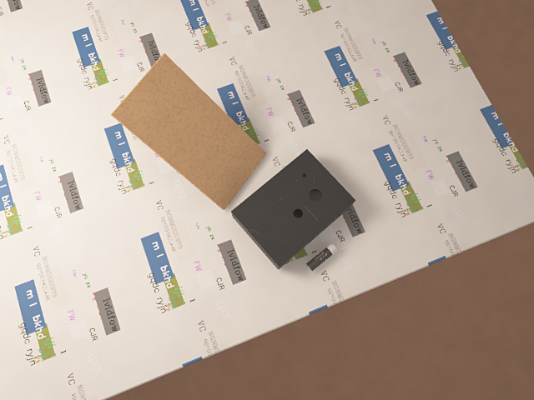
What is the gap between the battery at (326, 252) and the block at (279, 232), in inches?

0.8

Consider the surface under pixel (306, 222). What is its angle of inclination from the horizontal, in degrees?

0

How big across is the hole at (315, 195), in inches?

0.7

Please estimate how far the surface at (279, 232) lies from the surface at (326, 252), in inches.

3.1

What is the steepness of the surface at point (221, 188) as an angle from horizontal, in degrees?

36

